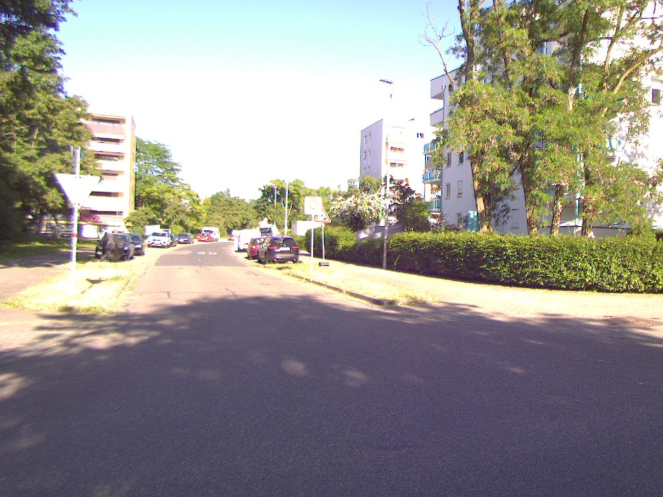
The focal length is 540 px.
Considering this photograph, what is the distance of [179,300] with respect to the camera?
13271mm

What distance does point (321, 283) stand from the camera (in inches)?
723

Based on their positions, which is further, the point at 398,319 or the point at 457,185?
the point at 457,185

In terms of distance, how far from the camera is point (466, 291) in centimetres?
1479

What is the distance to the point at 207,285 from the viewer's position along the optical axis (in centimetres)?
1667

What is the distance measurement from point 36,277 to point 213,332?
10.5 m

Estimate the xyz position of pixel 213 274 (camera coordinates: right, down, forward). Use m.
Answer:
(-4.22, 0.89, 20.58)

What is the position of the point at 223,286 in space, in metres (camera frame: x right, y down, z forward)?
(-3.04, 1.05, 16.13)

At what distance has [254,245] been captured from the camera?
36945mm

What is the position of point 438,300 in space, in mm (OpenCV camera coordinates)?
(2702, 1245, 13369)

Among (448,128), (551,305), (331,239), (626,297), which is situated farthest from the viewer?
(331,239)

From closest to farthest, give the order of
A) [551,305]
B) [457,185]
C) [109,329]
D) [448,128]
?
[109,329] < [551,305] < [448,128] < [457,185]

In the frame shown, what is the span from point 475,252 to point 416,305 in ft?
19.7

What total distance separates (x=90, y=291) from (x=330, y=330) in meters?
7.03

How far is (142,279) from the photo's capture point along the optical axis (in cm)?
1873

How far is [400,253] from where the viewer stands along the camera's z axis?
23900 millimetres

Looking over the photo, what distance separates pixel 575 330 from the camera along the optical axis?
9.39m

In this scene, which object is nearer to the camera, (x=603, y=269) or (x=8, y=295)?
(x=8, y=295)

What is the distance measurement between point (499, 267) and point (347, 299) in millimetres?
5808

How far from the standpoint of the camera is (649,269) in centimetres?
1448

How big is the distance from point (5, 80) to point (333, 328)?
1311 centimetres

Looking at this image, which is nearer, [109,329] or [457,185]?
[109,329]

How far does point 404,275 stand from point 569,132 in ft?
25.3
